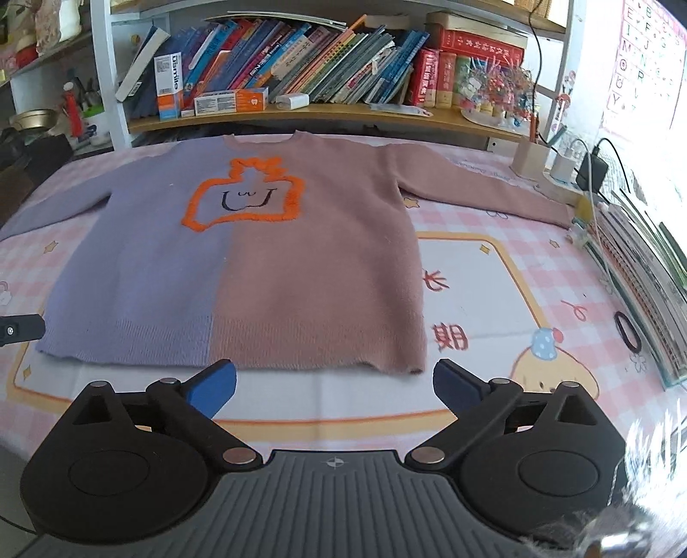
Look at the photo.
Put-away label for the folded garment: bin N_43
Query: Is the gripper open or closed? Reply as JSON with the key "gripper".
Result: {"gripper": "open"}
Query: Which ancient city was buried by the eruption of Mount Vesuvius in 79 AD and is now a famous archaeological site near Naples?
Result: The city was Pompeii.
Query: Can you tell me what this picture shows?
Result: A two-tone sweater lies spread out on a table with a pink checked cover, with a row of books on a shelf behind it and a black gripper in front.
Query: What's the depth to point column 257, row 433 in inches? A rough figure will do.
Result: around 7 inches
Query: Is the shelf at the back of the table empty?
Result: No, it is filled with books and other items.
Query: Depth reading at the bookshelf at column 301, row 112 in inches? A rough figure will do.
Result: around 22 inches
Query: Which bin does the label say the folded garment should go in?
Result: The folded garment should go in bin N_43.
